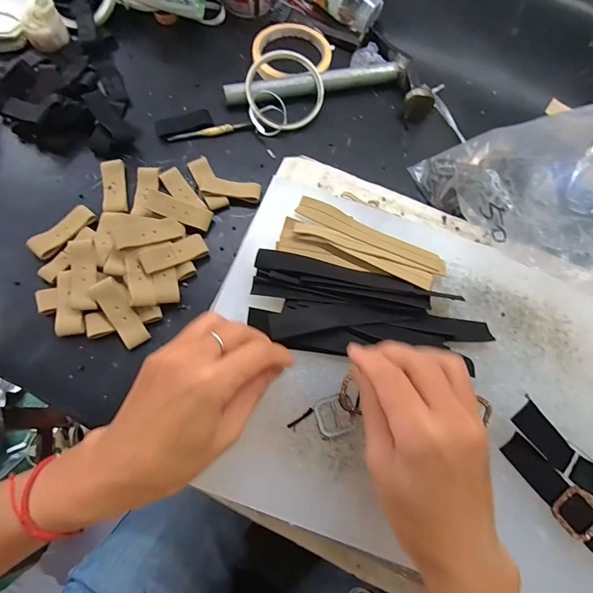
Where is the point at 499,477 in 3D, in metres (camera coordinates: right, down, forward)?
(0.146, 0.131, 0.267)

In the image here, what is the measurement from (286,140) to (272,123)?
23 millimetres

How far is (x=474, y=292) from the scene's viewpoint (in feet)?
1.028

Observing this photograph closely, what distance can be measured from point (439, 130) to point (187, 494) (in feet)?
1.606

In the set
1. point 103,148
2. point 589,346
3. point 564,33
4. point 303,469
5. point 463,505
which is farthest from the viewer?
point 564,33

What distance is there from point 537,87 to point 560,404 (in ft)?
1.275

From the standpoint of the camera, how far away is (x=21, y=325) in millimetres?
319

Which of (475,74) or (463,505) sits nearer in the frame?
(463,505)

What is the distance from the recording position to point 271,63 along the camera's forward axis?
42.2 centimetres

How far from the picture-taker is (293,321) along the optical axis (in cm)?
28.1

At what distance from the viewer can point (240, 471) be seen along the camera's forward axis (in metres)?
0.252

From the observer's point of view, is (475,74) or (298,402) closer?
(298,402)

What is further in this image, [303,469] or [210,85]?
[210,85]

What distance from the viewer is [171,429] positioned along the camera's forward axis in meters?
0.193

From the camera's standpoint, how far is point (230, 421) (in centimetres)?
22.1

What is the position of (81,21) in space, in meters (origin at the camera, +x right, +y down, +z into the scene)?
(-0.249, -0.318, 0.428)

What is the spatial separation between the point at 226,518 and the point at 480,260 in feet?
1.190

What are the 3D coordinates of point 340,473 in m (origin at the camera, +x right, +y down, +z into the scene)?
(0.031, 0.125, 0.260)

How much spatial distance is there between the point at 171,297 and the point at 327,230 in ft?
0.494

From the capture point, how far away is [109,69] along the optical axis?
16.68 inches

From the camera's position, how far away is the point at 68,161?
38.6 centimetres

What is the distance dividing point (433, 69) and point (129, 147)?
0.377m

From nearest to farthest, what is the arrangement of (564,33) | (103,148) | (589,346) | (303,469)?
(303,469) < (589,346) < (103,148) < (564,33)
